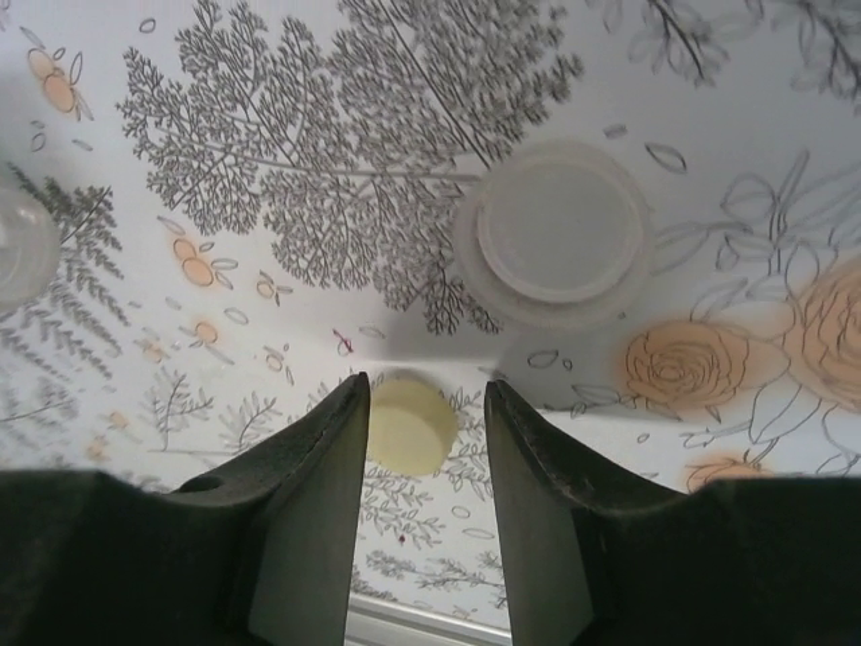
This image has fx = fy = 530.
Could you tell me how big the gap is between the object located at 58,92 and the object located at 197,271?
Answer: 5 centimetres
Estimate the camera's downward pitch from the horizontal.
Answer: 52 degrees
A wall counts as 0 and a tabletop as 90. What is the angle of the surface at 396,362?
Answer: 90 degrees
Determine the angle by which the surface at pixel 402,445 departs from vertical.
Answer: 60 degrees
